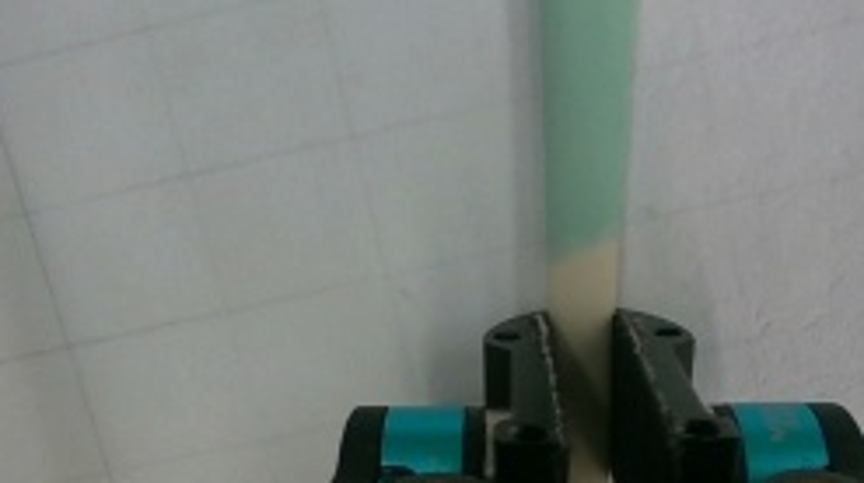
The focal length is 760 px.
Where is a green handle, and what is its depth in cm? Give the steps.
Pixel: (589, 89)
Opposite edges: (543, 96), (631, 96)
Apparent span = 631 − 543 = 88 px
Actual span ≈ 1.2 cm
Depth = focal length × actual span ÷ apparent span = 760 × 1.2 ÷ 88 = 10.4 cm
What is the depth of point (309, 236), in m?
0.11
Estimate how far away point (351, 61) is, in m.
0.10
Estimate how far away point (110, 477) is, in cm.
11.3
